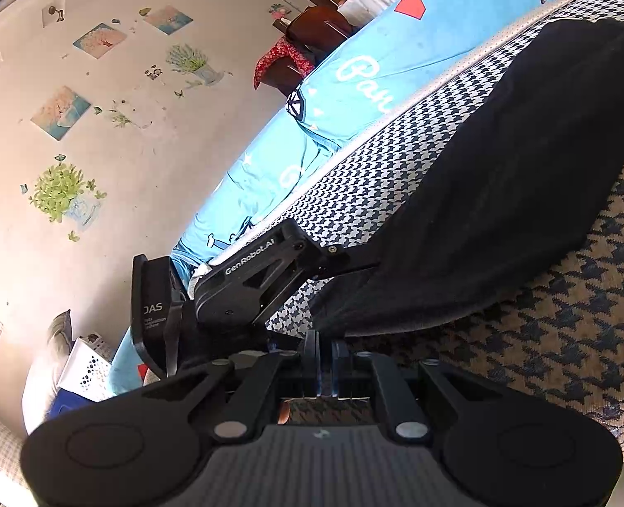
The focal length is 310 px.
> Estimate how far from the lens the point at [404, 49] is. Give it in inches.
18.0 in from the camera.
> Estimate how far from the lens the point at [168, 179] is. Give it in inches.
60.8 in from the camera.
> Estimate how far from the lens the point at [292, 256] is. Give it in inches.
6.7 in from the camera.
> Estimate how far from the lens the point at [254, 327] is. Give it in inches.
7.9 in from the camera.
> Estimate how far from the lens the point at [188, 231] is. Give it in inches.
40.1 in from the camera.
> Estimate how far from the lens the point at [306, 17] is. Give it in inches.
49.5 in from the camera.
